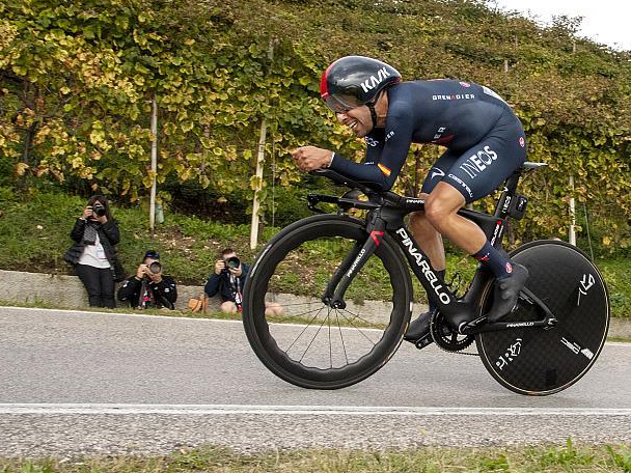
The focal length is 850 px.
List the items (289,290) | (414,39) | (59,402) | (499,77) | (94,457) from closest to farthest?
1. (94,457)
2. (59,402)
3. (289,290)
4. (499,77)
5. (414,39)

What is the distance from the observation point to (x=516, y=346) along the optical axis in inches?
190

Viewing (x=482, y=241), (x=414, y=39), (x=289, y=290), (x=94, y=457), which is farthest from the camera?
(x=414, y=39)

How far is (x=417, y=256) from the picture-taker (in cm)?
459

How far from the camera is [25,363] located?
4.79 meters

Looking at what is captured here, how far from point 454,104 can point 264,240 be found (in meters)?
7.09

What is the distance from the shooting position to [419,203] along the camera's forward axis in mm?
4513

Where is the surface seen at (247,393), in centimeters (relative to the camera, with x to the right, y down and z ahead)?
(-35, 81, 436)

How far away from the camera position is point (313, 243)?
4793mm

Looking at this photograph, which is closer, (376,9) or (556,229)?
(556,229)

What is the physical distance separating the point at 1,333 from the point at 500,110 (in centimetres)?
363

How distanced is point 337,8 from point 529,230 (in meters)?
14.6

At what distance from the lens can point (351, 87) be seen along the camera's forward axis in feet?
14.0

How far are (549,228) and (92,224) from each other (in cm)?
657

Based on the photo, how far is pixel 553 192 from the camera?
12.3 m

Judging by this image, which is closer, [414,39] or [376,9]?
[414,39]

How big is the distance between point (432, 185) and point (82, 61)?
21.1 feet

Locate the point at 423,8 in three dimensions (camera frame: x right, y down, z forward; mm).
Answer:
(3424, -7192, 26767)

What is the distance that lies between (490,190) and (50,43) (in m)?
6.87

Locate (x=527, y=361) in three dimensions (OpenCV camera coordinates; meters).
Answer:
(1.22, 0.72, 4.86)

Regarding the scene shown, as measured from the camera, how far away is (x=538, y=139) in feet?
39.5

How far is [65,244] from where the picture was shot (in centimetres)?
960

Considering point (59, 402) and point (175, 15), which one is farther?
point (175, 15)
